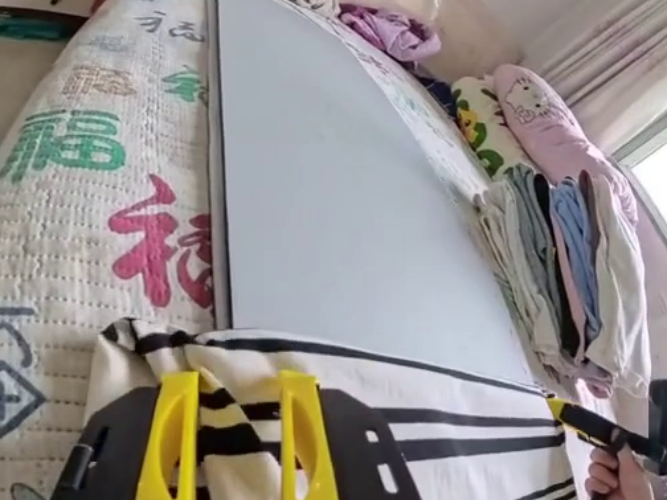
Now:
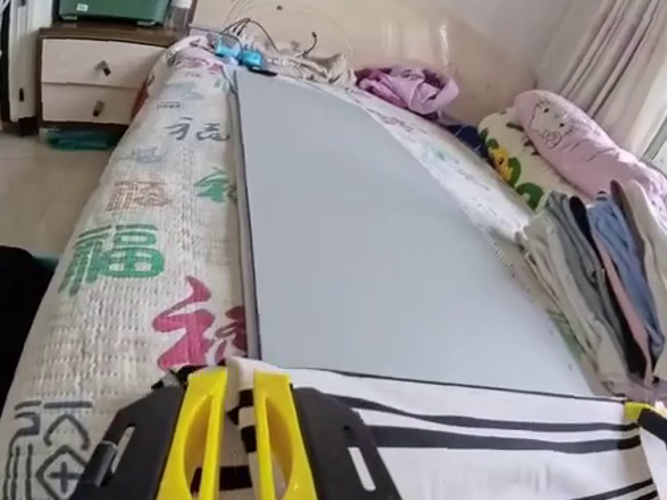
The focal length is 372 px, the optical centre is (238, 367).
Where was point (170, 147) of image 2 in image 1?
[138, 38]
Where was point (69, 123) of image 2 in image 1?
[22, 10]
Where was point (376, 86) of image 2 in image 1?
[358, 23]
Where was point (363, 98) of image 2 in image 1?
[343, 31]
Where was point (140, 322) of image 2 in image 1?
[95, 219]
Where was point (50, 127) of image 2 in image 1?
[1, 13]
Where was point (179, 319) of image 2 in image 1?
[138, 221]
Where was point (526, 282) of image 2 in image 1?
[478, 243]
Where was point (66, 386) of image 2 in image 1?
[4, 289]
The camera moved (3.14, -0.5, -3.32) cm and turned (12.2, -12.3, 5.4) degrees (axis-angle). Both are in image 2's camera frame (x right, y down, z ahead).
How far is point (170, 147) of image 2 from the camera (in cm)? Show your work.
Match in image 1: (138, 38)
Lens distortion: too large to triangulate
Depth by eye ≈ 62.5 cm
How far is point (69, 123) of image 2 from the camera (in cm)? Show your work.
Match in image 1: (22, 10)
Lens distortion: too large to triangulate
Depth by eye ≈ 157.1 cm
